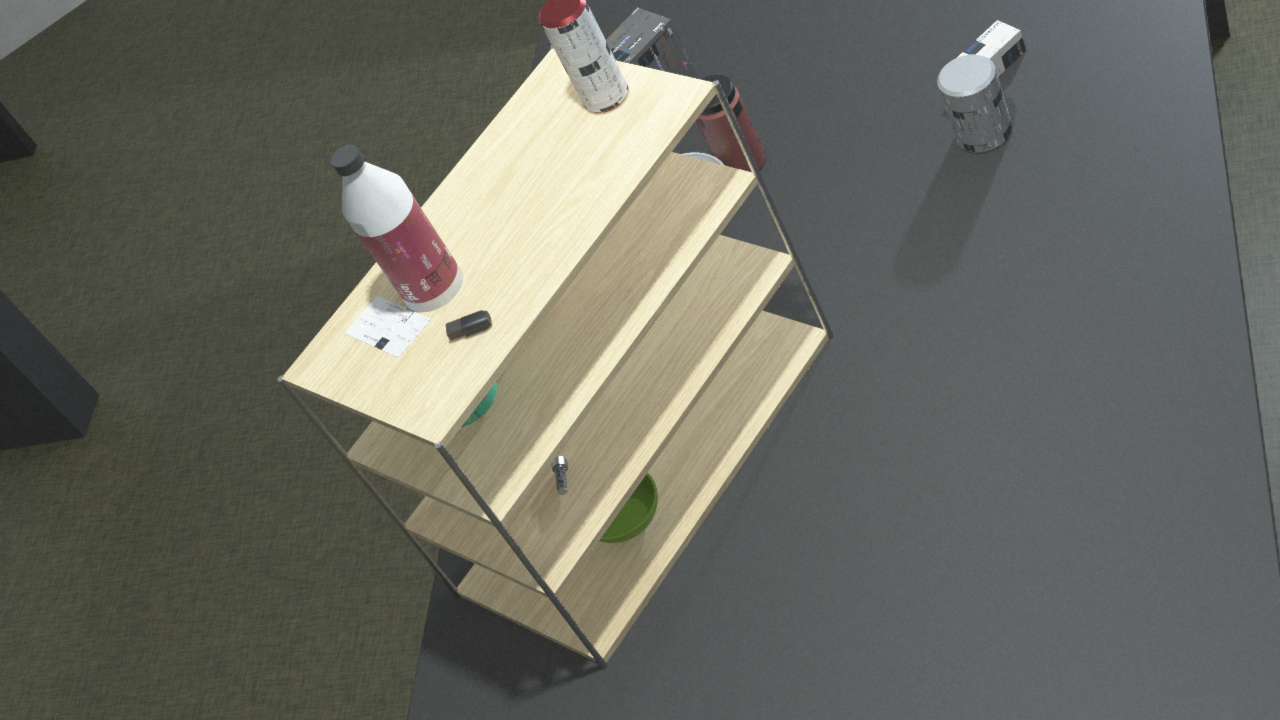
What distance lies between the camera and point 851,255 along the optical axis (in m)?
2.377

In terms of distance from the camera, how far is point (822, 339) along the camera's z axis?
2.293m

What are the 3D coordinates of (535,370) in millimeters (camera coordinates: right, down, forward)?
(-113, 11, 2027)

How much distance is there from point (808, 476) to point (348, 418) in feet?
5.675

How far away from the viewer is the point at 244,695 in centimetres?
337.9

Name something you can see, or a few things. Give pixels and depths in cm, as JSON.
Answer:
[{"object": "jar", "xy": [722, 131], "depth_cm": 246.3}, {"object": "bottle", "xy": [396, 232], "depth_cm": 184.6}]

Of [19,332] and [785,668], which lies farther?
[19,332]

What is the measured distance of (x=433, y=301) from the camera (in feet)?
6.297

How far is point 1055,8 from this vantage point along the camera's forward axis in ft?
8.275

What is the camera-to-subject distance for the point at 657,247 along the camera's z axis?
2.077 metres

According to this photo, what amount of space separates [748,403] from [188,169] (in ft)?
8.357

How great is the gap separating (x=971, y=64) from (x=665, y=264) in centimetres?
55.7

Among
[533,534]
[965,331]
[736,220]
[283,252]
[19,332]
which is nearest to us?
[533,534]

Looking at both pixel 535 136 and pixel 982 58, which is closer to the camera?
pixel 535 136

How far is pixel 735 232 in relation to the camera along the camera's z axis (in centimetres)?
247.7

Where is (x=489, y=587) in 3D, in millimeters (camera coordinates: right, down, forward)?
(-181, 273, 2240)

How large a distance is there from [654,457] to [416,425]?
350 millimetres

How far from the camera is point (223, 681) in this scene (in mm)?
3418
